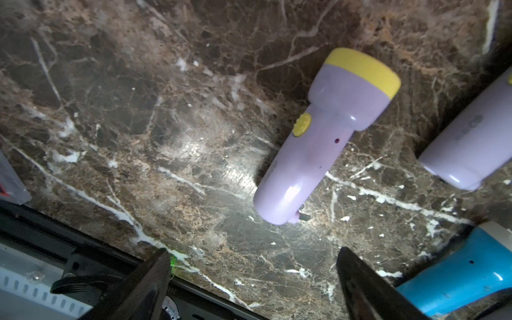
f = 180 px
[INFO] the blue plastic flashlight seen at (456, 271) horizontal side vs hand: Right.
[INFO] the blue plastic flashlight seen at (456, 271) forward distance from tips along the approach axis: 0.042 m.
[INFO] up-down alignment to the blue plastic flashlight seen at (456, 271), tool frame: Down: 0.080 m.
